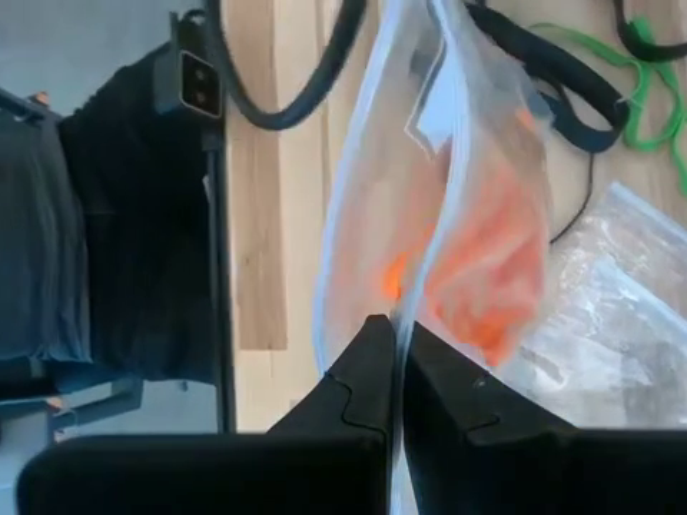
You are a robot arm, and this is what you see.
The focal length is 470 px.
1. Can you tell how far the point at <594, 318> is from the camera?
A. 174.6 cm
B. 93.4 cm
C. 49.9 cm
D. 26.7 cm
D.
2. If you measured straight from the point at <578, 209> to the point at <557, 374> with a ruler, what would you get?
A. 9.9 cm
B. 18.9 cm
A.
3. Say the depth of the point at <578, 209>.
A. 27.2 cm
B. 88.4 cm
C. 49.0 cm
A.
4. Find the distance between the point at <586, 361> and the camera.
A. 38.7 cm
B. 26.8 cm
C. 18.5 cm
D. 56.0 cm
B.
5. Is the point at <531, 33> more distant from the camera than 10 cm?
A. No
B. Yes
B.
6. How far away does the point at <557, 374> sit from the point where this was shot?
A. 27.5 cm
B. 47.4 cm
A.
